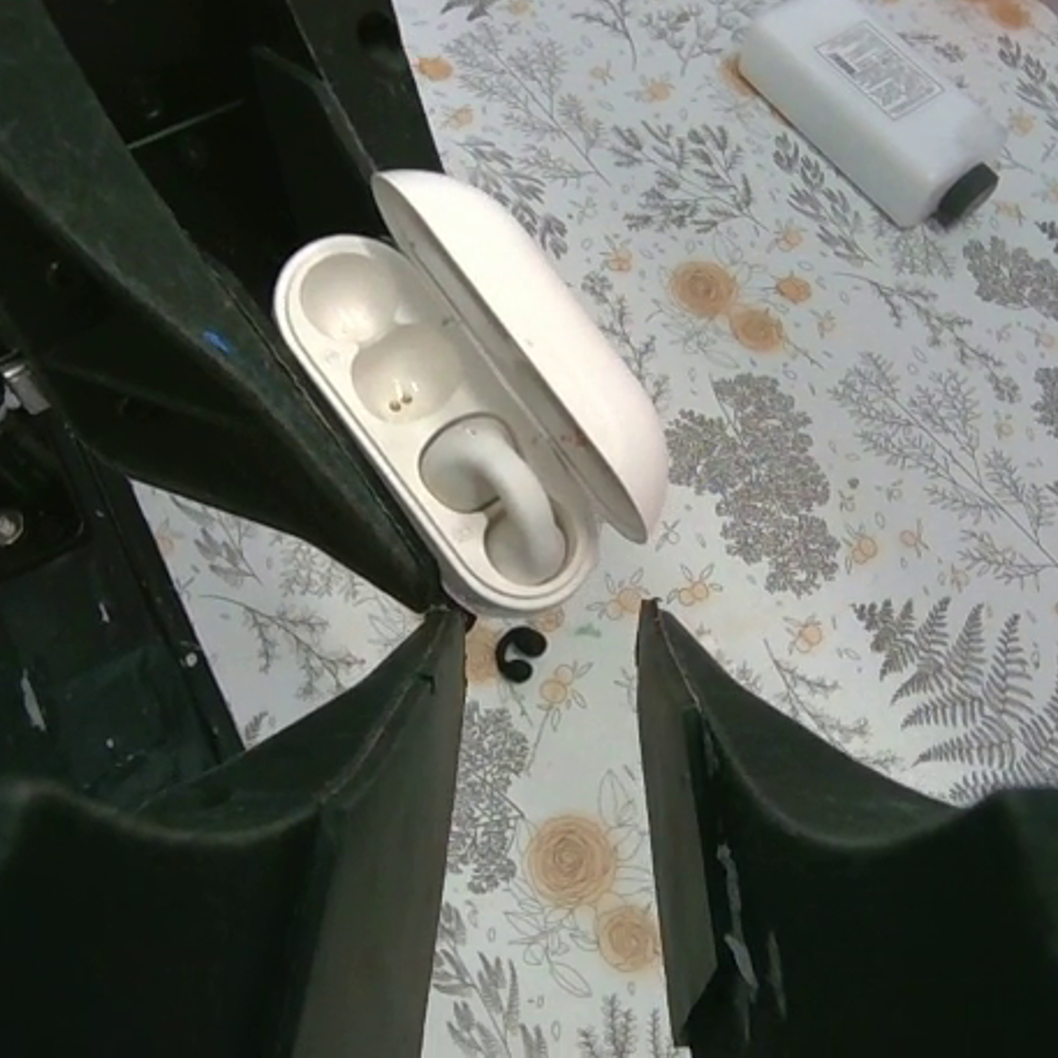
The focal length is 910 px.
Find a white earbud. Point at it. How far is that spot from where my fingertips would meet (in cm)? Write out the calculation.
Where the fingertips would meet: at (550, 629), depth ≈ 14.9 cm
White earbud: at (473, 468), depth ≈ 13.3 cm
Forward = object depth − fingertip depth = 13.3 − 14.9 = -1.6 cm
Right of the fingertips ≈ -1.1 cm
Down from the fingertips ≈ -2.6 cm
Distance = √(forward² + right² + down²) = √((-1.6)² + (-1.1)² + (-2.6)²) = 3.2 cm
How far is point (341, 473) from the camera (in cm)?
14.0
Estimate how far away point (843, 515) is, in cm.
49.0
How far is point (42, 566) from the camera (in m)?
0.449
